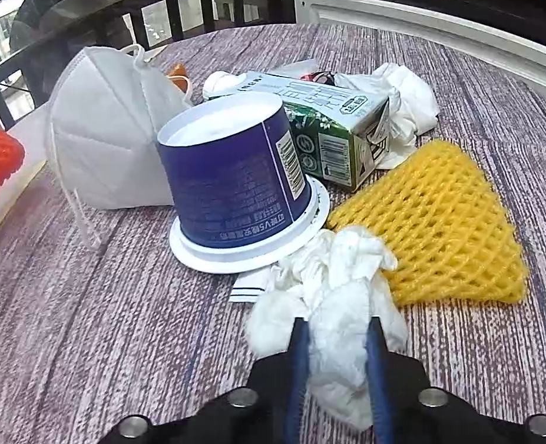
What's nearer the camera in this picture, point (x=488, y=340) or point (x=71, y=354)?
point (x=488, y=340)
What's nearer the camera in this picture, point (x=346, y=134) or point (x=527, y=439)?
point (x=527, y=439)
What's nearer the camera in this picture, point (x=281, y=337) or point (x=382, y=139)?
point (x=281, y=337)
